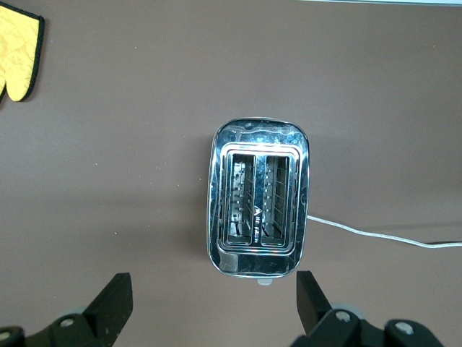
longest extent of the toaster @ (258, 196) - 249mm.
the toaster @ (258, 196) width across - 156mm.
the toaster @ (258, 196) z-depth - 432mm.
